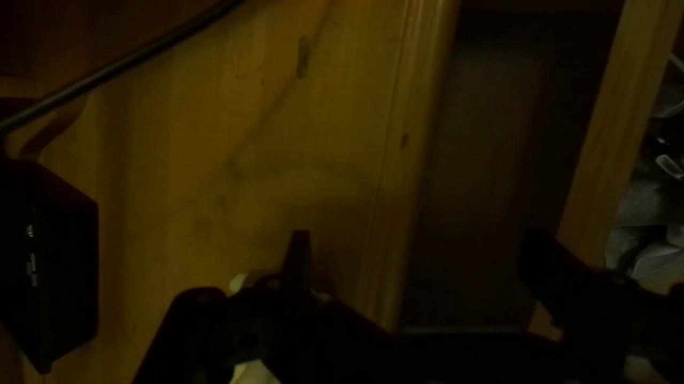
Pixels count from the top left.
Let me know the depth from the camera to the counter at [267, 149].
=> 0.228 m
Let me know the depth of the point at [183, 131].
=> 0.279 m
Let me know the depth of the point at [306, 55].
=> 0.203 m
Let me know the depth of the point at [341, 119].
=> 0.195 m
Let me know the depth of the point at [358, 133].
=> 0.190 m
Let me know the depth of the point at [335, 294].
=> 0.211 m
